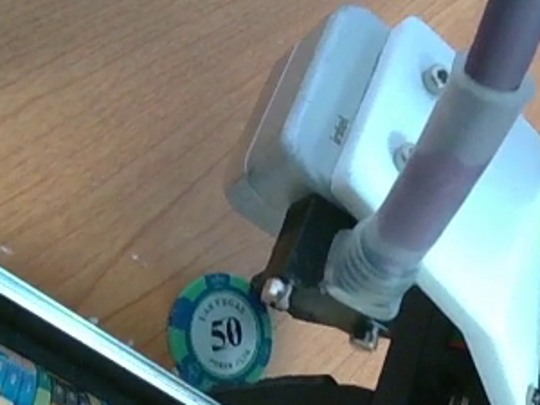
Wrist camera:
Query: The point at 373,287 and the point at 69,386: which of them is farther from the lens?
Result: The point at 69,386.
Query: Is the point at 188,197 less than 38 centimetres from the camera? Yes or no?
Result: Yes.
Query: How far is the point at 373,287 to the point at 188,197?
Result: 13.1 centimetres.
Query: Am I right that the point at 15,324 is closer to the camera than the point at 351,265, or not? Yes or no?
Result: No.
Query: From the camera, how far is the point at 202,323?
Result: 21.9 centimetres.
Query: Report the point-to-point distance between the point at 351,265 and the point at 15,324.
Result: 8.7 centimetres.
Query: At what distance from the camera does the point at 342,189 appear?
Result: 11.5 centimetres.
